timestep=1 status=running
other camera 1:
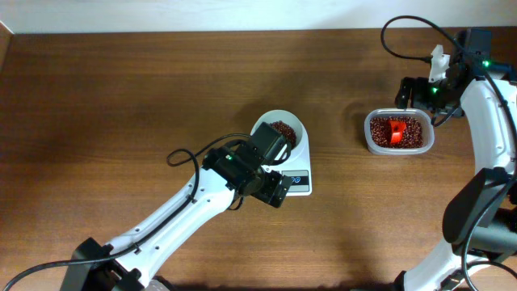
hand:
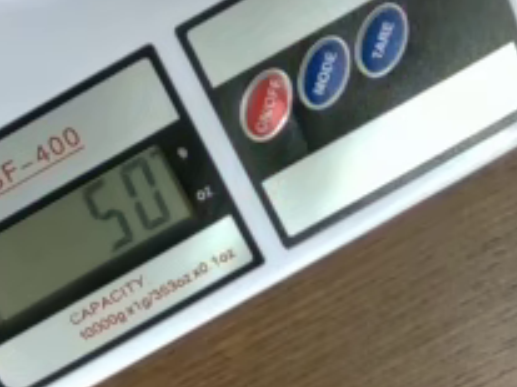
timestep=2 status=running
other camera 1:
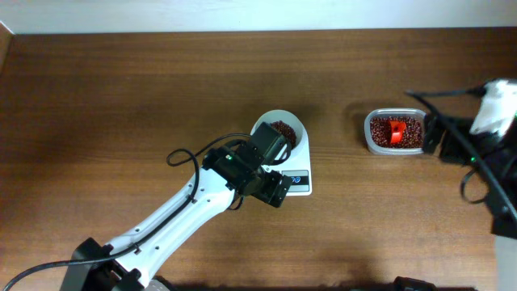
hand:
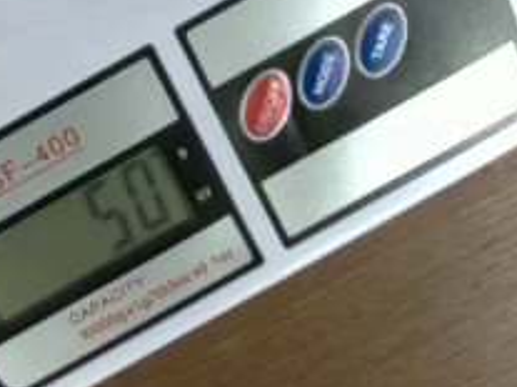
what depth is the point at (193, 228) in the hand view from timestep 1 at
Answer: about 18.4 centimetres
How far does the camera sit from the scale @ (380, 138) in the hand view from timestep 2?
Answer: about 19.1 centimetres
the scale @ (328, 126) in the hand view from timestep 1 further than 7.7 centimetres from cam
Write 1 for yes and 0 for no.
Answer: 1
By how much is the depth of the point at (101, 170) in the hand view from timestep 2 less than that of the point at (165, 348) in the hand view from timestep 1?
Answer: 2.7 centimetres
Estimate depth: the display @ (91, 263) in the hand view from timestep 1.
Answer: about 17.8 centimetres
